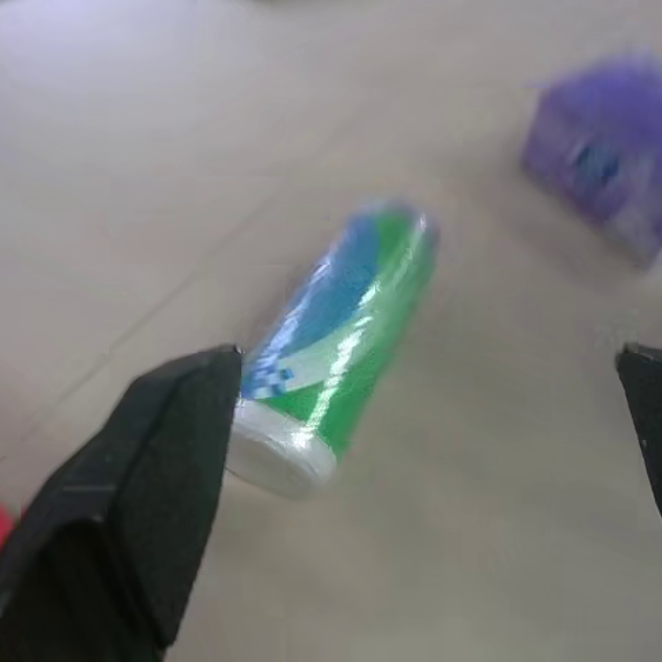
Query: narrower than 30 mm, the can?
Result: no
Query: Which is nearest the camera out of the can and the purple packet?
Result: The closer one is the can.
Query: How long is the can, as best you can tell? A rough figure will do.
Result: About 142 mm.
